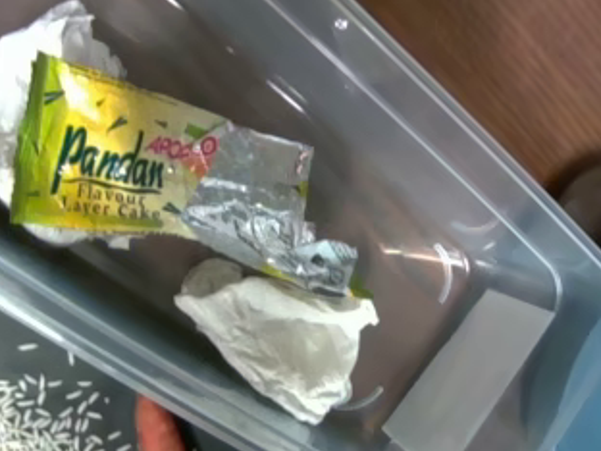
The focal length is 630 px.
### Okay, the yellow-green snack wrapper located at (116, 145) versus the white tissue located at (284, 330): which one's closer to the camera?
the yellow-green snack wrapper

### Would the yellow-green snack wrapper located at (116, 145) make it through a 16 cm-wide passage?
yes

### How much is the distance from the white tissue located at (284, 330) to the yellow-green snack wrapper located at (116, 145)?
approximately 9.8 cm

